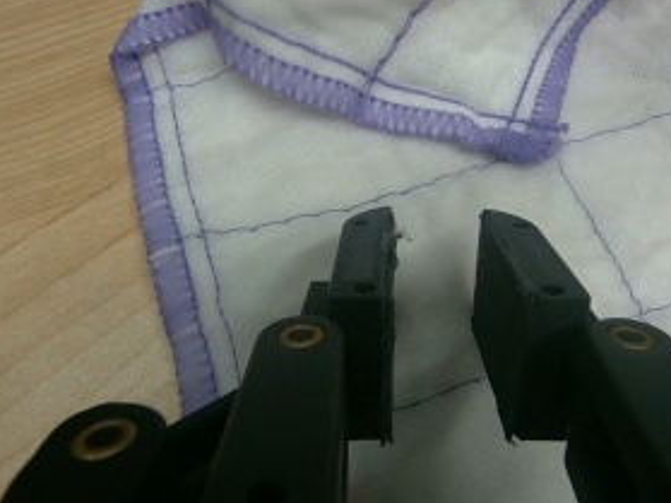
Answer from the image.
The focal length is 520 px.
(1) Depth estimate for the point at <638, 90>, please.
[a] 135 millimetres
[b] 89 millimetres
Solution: a
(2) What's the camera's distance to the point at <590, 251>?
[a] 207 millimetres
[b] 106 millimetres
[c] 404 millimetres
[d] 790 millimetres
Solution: b
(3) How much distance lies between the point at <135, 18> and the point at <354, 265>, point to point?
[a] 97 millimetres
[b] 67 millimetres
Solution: a
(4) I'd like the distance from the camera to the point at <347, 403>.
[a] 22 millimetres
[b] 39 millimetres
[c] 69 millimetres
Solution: c
